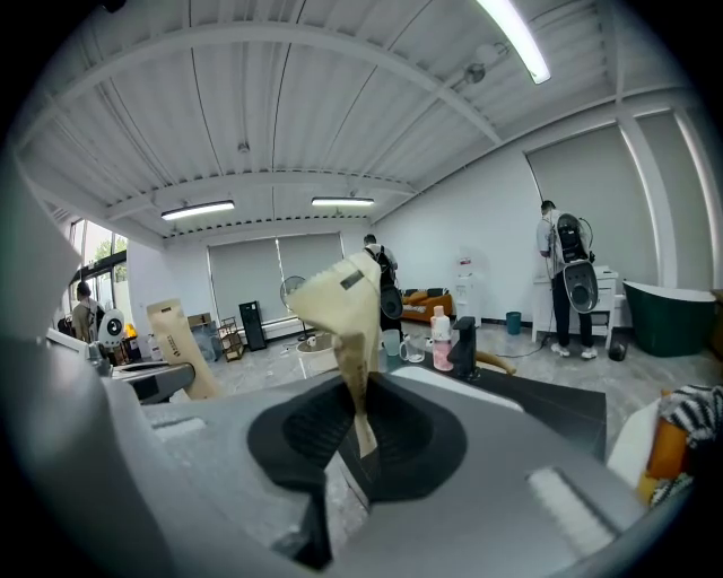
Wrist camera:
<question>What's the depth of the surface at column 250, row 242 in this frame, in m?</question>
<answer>3.69 m</answer>
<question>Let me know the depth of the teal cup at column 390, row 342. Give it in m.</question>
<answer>0.71 m</answer>
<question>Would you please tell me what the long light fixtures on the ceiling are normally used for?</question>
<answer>They are normally used to light up the room.</answer>
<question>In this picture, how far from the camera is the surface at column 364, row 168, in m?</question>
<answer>2.46 m</answer>
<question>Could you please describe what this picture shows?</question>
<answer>A fisheye view from a gripper holding a cream-coloured item over a dark table with a bottle and cups, in a white room where several people are standing, some wearing backpack-like equipment, with a dark green bathtub on the right.</answer>
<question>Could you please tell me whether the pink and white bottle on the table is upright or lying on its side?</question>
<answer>It is upright.</answer>
